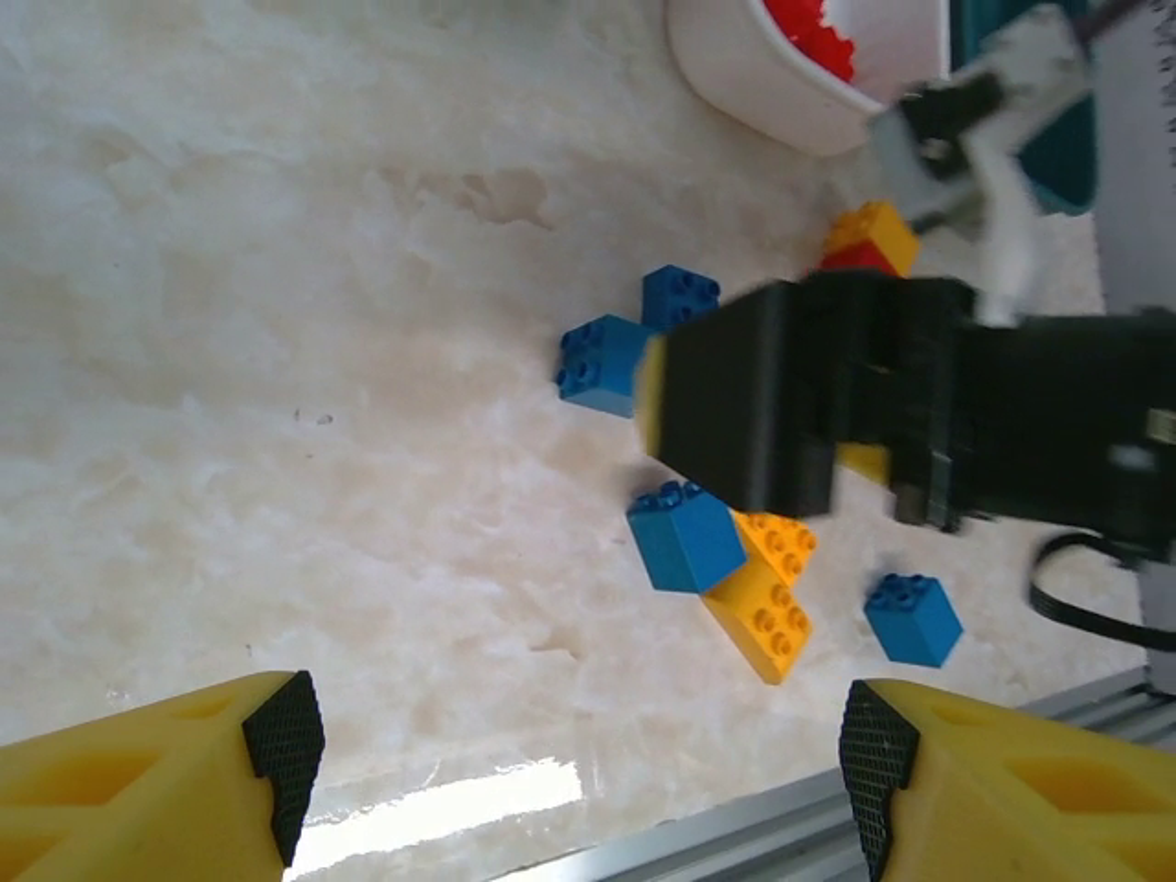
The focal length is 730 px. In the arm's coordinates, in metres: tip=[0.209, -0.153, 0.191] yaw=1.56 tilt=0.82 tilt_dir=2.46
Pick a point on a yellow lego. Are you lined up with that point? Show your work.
Yellow lego: at (875, 221)
Going straight down, the gripper lands at: (280, 615)
Gap right in the picture: about 0.294 m
Gap up in the picture: about 0.209 m
Picture right, in the arm's axes = (cos(yaw), sin(yaw)) = (cos(1.56), sin(1.56)) = (0.011, 1.000)
Picture up, in the arm's axes = (-sin(yaw), cos(yaw)) = (-1.000, 0.011)
Move = gap right * picture right + gap up * picture up = 0.294 * (0.011, 1.000) + 0.209 * (-1.000, 0.011) = (-0.206, 0.296) m
Goal = tip + move = (0.209, -0.153) + (-0.206, 0.296) = (0.003, 0.143) m
Length of the move = sqrt((-0.206)^2 + 0.296^2) = 0.361 m
Lined up (within 0.02 m)? 0.361 >= 0.02, so no
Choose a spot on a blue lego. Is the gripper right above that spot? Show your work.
Blue lego: at (601, 353)
Going straight down, the gripper lands at: (280, 615)
Gap right in the picture: about 0.109 m
Gap up in the picture: about 0.102 m
Picture right, in the arm's axes = (cos(yaw), sin(yaw)) = (cos(1.56), sin(1.56)) = (0.011, 1.000)
Picture up, in the arm's axes = (-sin(yaw), cos(yaw)) = (-1.000, 0.011)
Move = gap right * picture right + gap up * picture up = 0.109 * (0.011, 1.000) + 0.102 * (-1.000, 0.011) = (-0.101, 0.110) m
Goal = tip + move = (0.209, -0.153) + (-0.101, 0.110) = (0.108, -0.043) m
Length of the move = sqrt((-0.101)^2 + 0.110^2) = 0.149 m
Lined up (within 0.02 m)? 0.149 >= 0.02, so no
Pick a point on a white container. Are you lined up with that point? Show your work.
White container: at (732, 54)
Going straight down, the gripper lands at: (280, 615)
Gap right in the picture: about 0.181 m
Gap up in the picture: about 0.264 m
Picture right, in the arm's axes = (cos(yaw), sin(yaw)) = (cos(1.56), sin(1.56)) = (0.011, 1.000)
Picture up, in the arm's axes = (-sin(yaw), cos(yaw)) = (-1.000, 0.011)
Move = gap right * picture right + gap up * picture up = 0.181 * (0.011, 1.000) + 0.264 * (-1.000, 0.011) = (-0.262, 0.184) m
Goal = tip + move = (0.209, -0.153) + (-0.262, 0.184) = (-0.053, 0.031) m
Length of the move = sqrt((-0.262)^2 + 0.184^2) = 0.320 m
Lined up (within 0.02 m)? 0.320 >= 0.02, so no
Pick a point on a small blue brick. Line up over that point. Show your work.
Small blue brick: at (680, 294)
Going straight down, the gripper lands at: (280, 615)
Gap right in the picture: about 0.160 m
Gap up in the picture: about 0.142 m
Picture right, in the arm's axes = (cos(yaw), sin(yaw)) = (cos(1.56), sin(1.56)) = (0.011, 1.000)
Picture up, in the arm's axes = (-sin(yaw), cos(yaw)) = (-1.000, 0.011)
Move = gap right * picture right + gap up * picture up = 0.160 * (0.011, 1.000) + 0.142 * (-1.000, 0.011) = (-0.140, 0.162) m
Goal = tip + move = (0.209, -0.153) + (-0.140, 0.162) = (0.069, 0.009) m
Length of the move = sqrt((-0.140)^2 + 0.162^2) = 0.214 m
Lined up before the move (within 0.02 m)? 0.214 >= 0.02, so no
